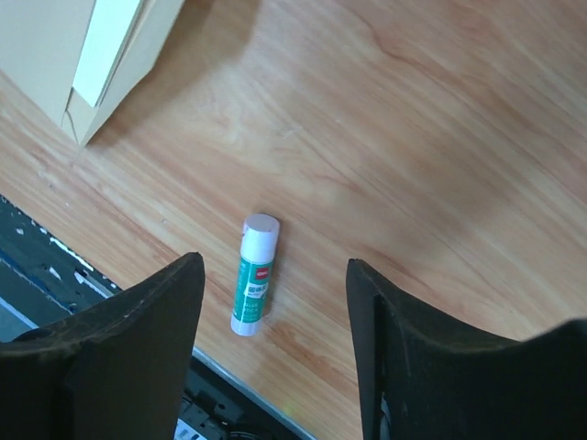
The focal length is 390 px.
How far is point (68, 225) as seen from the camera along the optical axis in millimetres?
293

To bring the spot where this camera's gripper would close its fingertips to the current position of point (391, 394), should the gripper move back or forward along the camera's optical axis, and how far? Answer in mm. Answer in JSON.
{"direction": "back", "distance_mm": 67}

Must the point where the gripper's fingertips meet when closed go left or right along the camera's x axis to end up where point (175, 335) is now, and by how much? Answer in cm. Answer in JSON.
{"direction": "left", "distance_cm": 2.6}

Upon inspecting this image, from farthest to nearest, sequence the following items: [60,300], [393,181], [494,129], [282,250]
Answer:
[60,300] → [282,250] → [393,181] → [494,129]

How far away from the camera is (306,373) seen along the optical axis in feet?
0.914

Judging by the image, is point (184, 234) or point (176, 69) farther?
point (184, 234)

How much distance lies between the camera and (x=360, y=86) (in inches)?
7.15

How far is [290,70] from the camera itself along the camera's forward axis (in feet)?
0.619

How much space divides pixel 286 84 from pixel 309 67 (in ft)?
0.047

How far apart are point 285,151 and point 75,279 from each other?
224mm

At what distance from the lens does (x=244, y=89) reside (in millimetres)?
201

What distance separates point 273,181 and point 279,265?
5.5cm

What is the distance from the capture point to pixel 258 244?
0.715 ft

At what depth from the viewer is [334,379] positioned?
27.2 cm

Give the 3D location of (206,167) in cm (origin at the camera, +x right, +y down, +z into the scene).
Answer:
(-5.1, -3.1, 22.9)

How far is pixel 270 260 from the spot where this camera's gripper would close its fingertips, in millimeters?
78

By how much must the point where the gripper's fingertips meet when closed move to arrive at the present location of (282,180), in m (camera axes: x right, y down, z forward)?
(0.002, -0.039, 0.067)

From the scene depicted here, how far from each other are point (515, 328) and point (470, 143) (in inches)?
4.14

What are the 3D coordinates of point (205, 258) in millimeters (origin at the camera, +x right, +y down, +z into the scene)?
(-58, 26, 262)

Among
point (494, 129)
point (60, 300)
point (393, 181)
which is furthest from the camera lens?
point (60, 300)

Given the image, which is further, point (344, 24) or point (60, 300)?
point (60, 300)

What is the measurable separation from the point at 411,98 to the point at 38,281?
1.101 ft

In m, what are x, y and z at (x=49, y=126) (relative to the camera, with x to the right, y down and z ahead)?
(-0.162, -0.062, 0.256)

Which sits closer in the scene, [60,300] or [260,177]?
[260,177]

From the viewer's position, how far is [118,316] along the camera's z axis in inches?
3.51

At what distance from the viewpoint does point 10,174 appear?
0.290m

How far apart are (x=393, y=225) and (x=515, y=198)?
5.8 centimetres
